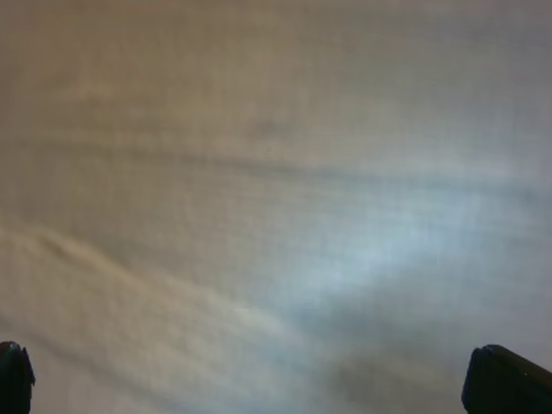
Guess how far the point at (114, 74) is from the lens. Answer in metres. No need to be exact. Number only. 0.36
Which is farther out, the point at (385, 410) or the point at (211, 93)? point at (211, 93)
The point at (88, 266) — depth? Answer in metres. No need to be exact. Number only. 0.33
distance from the point at (463, 188) to the point at (166, 257)? Answer in metres. No need to be exact. Number only. 0.20
In this picture, how far from the camera is the point at (457, 113)? Answer in metres. No need to be exact. Number only. 0.29
Find the depth of the point at (463, 188). Answer in metres. No need to be exact. Number only. 0.29
